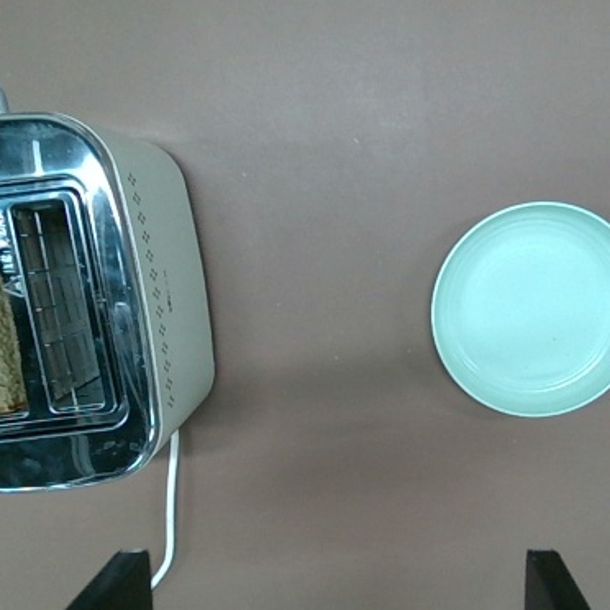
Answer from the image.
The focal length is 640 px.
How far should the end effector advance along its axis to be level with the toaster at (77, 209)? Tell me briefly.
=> Approx. 24.7 cm.
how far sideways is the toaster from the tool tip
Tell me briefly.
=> 18.2 cm left, more or less.
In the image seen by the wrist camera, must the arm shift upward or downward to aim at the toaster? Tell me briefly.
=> That's a move up.
